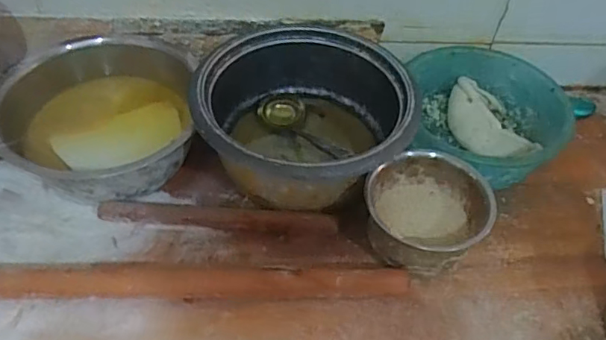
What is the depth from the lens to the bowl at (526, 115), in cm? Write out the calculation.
Opposite edges: (421, 117), (575, 118)
True span parallel to the image plane ≈ 20.8 cm
Apparent span = √((575 - 421)² + (118 - 117)²) = 154 px
Focal length ≈ 540 px
Distance from the camera = focal length × true span / apparent span = 540 × 20.8 / 154 = 72.9 cm
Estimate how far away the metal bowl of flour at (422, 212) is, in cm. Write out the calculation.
Opposite edges: (367, 210), (497, 210)
True span parallel to the image plane ≈ 14.9 cm
Apparent span = 497 - 367 = 130 px
Distance from the camera = focal length × true span / apparent span = 540 × 14.9 / 130 = 61.9 cm
